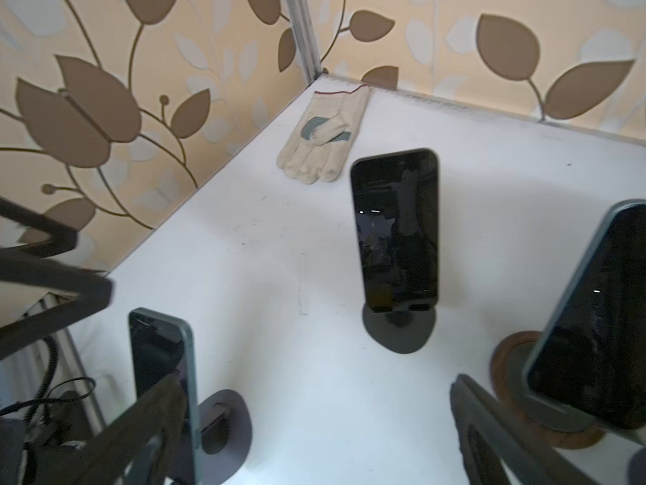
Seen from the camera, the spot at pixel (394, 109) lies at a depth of 531 millimetres.
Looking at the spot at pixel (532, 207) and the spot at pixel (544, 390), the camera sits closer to the spot at pixel (544, 390).
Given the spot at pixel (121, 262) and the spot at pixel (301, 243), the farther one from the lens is the spot at pixel (121, 262).
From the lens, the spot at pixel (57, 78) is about 380 millimetres away.
